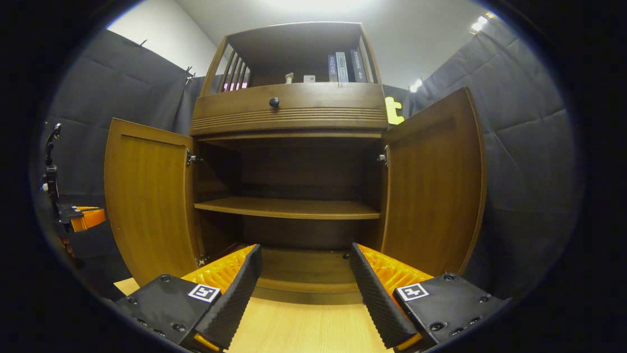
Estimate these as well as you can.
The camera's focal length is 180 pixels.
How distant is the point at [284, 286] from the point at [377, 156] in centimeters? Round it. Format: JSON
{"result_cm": 52}
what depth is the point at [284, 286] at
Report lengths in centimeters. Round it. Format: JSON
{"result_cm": 45}
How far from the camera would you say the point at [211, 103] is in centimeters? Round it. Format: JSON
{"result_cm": 43}
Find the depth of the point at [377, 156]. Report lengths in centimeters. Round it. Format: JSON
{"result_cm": 47}
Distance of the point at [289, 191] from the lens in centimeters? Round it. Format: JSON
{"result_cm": 75}
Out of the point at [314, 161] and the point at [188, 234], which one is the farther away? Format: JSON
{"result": "point at [314, 161]"}
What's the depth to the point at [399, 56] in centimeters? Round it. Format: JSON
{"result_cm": 119}
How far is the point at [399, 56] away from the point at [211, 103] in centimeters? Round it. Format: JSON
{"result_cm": 168}
